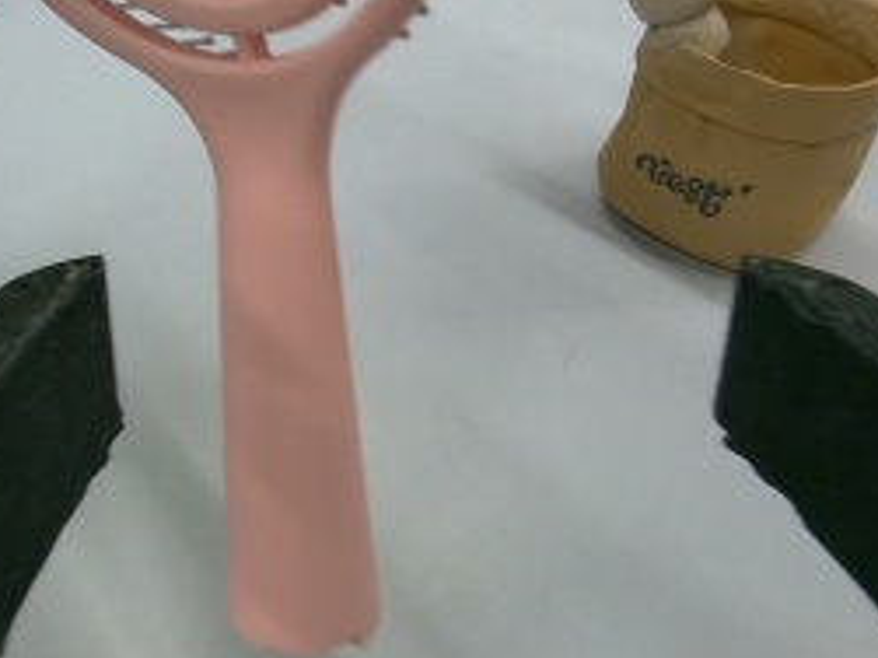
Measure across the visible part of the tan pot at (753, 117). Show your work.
Real span ≈ 7.5 cm
Opposite edges: (639, 56), (862, 165)
Apparent span = √((862 - 639)² + (165 - 56)²) = 248 px
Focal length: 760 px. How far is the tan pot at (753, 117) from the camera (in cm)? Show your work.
Depth = focal length · real span / apparent span = 760 · 7.5 / 248 = 23.0 cm
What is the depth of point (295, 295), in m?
0.128
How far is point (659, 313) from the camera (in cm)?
25.5
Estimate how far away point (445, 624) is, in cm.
19.0
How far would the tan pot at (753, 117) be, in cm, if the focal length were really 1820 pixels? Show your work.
Depth = focal length · real span / apparent span = 1820 · 7.5 / 248 = 55.0 cm
